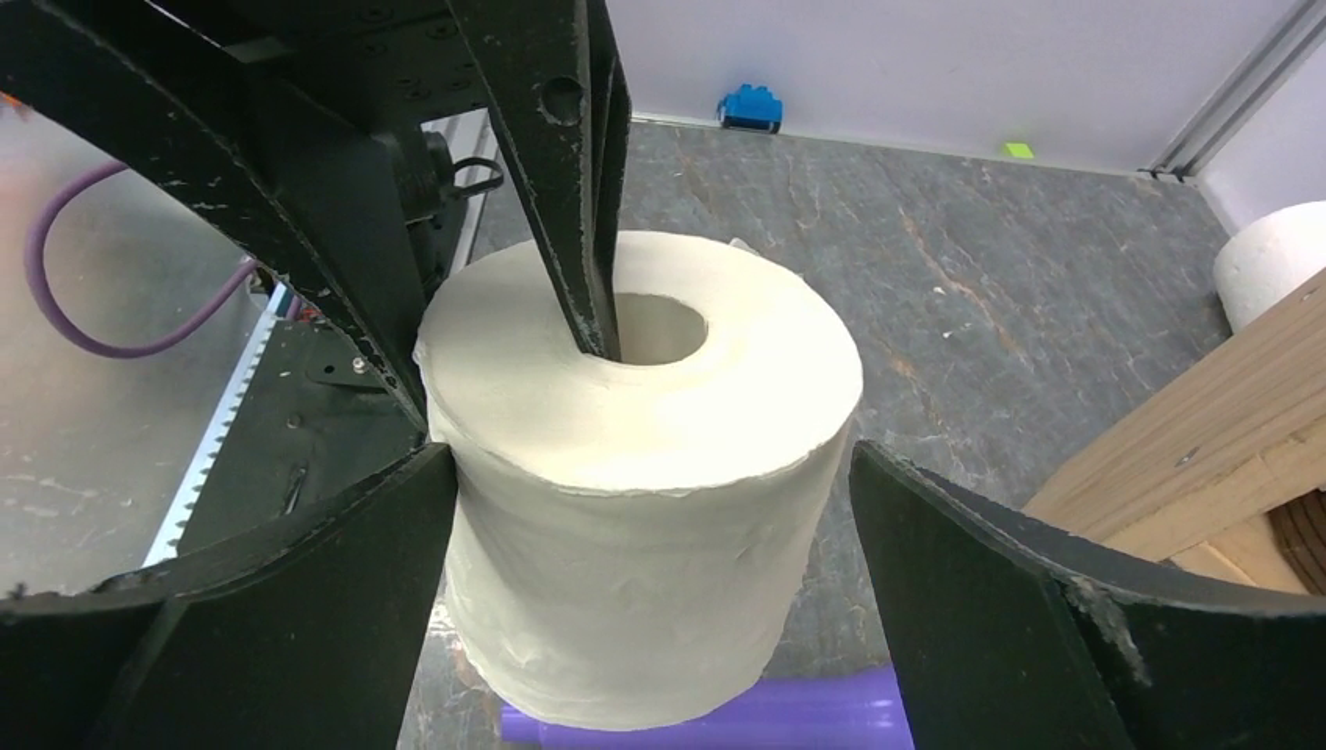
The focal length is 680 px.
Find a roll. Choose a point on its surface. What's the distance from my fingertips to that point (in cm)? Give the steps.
Where the fingertips would meet: pixel (654, 455), depth ≈ 14.9 cm
Roll: pixel (646, 464), depth ≈ 13.3 cm
Ahead = object depth − fingertip depth = 13.3 − 14.9 = -1.6 cm
Right of the fingertips ≈ -0.1 cm
Down from the fingertips ≈ 0.0 cm
Total distance = √(ahead² + right² + down²) = √((-1.6)² + (-0.1)² + 0.0²) = 1.6 cm
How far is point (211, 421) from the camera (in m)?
0.417
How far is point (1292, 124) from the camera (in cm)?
63.7
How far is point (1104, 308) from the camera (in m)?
0.572
